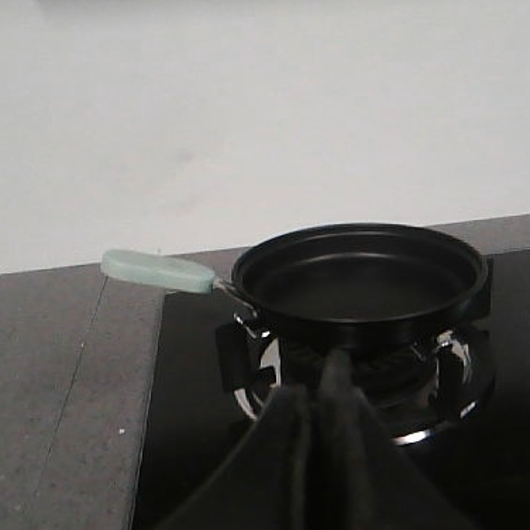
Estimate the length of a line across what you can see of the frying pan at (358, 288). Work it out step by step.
True size ~ 18.6 cm
Edge pixels: (165, 288), (481, 288)
Size in pixels = 481 - 165 = 316 px
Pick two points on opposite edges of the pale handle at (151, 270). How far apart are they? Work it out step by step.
True size ~ 6.4 cm
Edge pixels: (102, 262), (215, 281)
Size in pixels = sqrt((215 - 102)**2 + (281 - 262)**2) = 115 px
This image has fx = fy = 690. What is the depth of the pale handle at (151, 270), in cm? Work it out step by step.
Distance from the camera = focal length * true size / size in pixels = 690 * 6.4 / 115 = 38.4 cm
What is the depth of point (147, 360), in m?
0.539
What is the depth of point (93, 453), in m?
0.439
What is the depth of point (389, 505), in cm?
7.7
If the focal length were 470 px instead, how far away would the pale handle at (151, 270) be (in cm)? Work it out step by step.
Distance from the camera = focal length * true size / size in pixels = 470 * 6.4 / 115 = 26.2 cm
